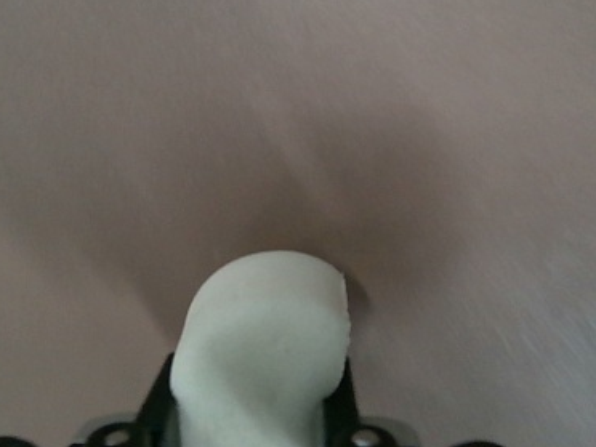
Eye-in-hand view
Question: The surface at (567, 172) — depth, in metres?
Answer: 0.148

Question: How far off is the surface at (101, 220) from whoever took this picture, in metres?
Answer: 0.170

Question: How far back from the lens is the surface at (186, 120), in metres?
Answer: 0.159

Question: So how far is the surface at (524, 386) from the surface at (518, 64), in metres?
Answer: 0.083

Question: what depth is the surface at (524, 386) at
Use metres.
Answer: 0.165

Question: Quick one: depth of the surface at (542, 318), in metres?
Answer: 0.159

Question: The surface at (8, 140) is how far from the camera, in metres?
Answer: 0.167

